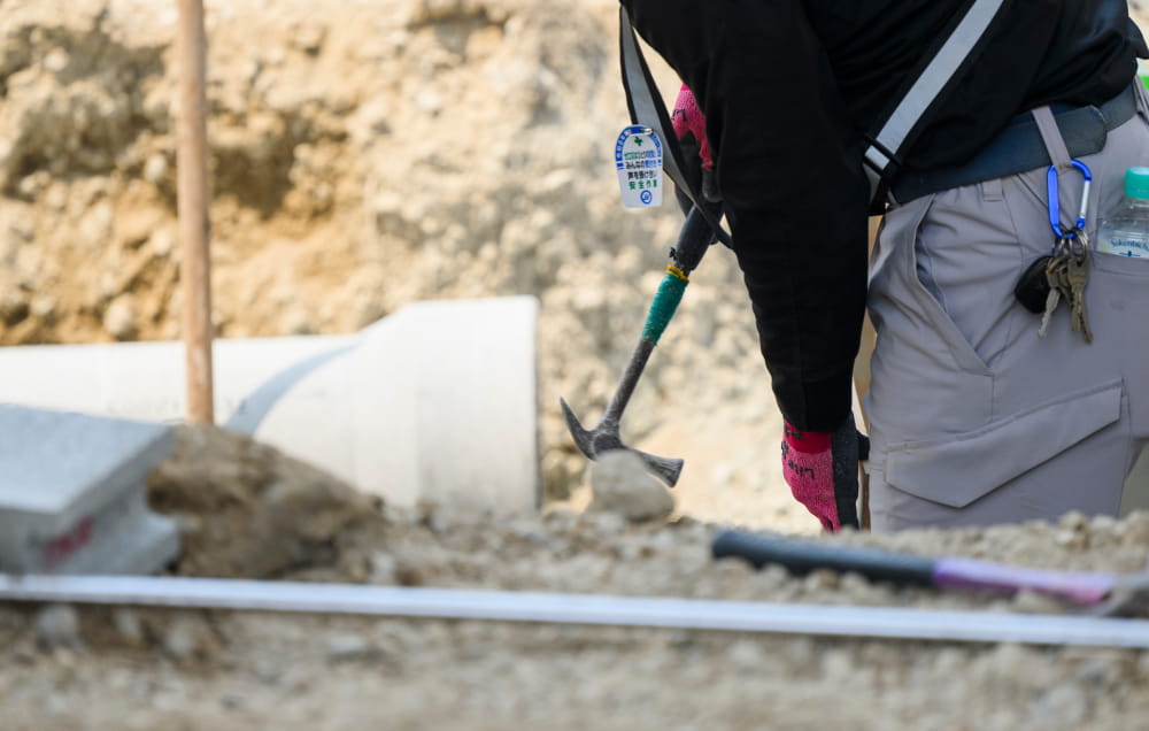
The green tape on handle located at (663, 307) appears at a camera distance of 1766 mm.
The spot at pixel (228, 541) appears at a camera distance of 1151 mm.
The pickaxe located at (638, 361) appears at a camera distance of 1829 mm.
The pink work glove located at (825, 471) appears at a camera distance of 1612 mm.
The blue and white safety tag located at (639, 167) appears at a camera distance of 1622 mm.
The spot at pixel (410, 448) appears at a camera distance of 2362 mm.
